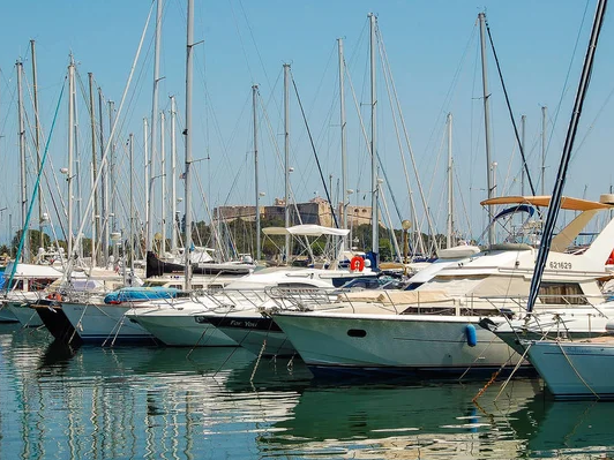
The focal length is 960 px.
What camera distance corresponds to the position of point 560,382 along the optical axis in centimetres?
1735

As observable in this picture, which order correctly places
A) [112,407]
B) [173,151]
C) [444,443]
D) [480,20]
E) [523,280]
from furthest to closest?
1. [173,151]
2. [480,20]
3. [523,280]
4. [112,407]
5. [444,443]

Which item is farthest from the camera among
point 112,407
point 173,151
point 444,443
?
point 173,151

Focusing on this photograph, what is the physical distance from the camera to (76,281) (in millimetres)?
37646

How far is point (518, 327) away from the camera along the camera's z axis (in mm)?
17552

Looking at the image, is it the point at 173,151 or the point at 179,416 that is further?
the point at 173,151

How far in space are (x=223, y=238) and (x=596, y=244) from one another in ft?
131

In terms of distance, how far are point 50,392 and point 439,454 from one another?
9.98m

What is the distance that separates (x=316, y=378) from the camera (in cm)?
2156

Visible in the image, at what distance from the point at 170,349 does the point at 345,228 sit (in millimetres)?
15478

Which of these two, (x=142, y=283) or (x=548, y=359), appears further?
(x=142, y=283)

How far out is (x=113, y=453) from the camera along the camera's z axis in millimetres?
14443

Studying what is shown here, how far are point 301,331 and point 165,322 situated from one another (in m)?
8.31

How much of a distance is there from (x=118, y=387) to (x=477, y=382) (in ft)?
25.9

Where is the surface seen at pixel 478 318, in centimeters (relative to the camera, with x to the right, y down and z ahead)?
(356, 185, 1988)

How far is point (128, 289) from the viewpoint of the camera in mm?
31013

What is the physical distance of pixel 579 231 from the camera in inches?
994

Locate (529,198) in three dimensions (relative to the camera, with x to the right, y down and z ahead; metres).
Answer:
(5.94, -0.83, 25.60)

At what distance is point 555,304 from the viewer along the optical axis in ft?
72.2

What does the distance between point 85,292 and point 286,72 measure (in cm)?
1938

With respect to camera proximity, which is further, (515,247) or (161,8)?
(161,8)

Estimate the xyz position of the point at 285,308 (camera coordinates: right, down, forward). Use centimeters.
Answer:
(-48, 177, 2158)

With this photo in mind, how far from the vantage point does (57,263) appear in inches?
1853
